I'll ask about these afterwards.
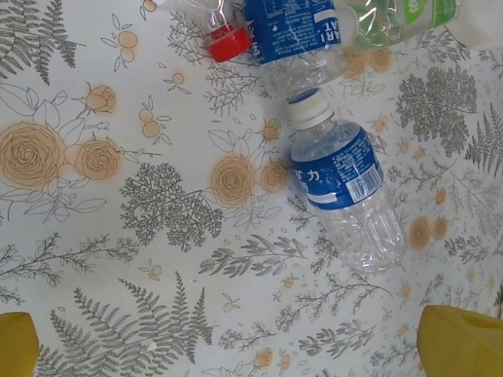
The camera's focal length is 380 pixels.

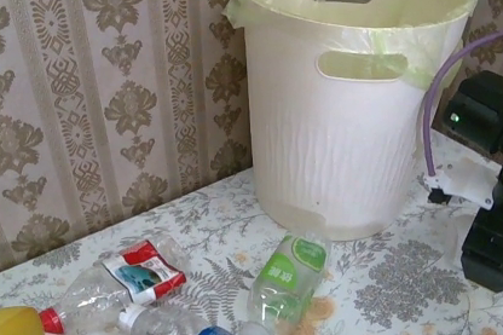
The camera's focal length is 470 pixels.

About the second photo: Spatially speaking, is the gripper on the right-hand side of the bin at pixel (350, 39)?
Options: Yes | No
No
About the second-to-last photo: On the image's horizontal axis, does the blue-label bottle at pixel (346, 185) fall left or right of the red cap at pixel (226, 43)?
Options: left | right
right
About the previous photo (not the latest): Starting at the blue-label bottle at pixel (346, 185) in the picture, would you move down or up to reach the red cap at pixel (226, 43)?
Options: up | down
up
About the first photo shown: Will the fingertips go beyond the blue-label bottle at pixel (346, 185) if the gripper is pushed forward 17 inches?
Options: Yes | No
Yes
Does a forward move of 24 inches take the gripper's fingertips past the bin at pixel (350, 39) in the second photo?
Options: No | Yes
Yes
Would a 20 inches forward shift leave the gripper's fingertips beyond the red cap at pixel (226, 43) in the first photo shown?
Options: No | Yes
Yes
